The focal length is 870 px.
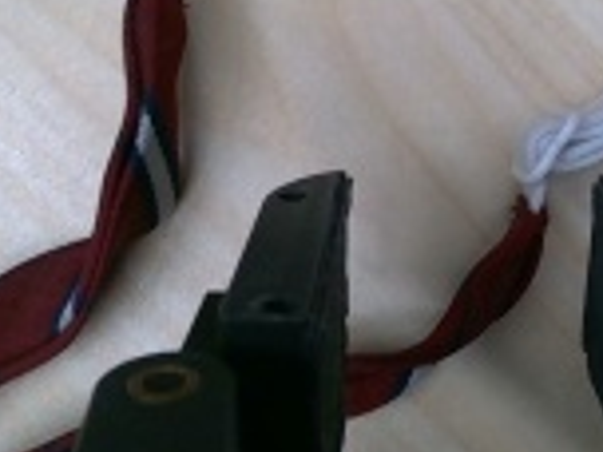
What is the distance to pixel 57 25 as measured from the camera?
13.5 centimetres

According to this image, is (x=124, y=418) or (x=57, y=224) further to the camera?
(x=57, y=224)

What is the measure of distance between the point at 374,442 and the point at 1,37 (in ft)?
0.278

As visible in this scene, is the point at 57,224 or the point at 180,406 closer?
the point at 180,406

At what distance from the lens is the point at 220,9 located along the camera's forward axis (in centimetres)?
13.1

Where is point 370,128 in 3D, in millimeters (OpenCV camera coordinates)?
(11, -15, 127)

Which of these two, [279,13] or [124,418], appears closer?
[124,418]

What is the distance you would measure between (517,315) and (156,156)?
0.188ft

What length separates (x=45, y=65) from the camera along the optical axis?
0.447 ft

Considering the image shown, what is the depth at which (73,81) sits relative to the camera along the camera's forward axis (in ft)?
0.445

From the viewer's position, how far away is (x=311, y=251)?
0.266 feet

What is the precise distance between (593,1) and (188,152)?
64mm

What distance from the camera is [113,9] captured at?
0.437ft

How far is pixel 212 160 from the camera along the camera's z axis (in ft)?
0.435

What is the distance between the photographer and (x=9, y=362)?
136 mm

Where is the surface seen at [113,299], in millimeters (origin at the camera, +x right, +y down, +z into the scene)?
(-29, 11, 138)

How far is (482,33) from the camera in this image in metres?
0.123

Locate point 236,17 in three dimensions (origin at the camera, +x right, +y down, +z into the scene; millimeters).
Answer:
(-10, -32, 130)

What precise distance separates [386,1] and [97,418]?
80mm

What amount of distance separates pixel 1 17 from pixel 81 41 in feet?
0.044

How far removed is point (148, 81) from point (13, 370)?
1.96 inches
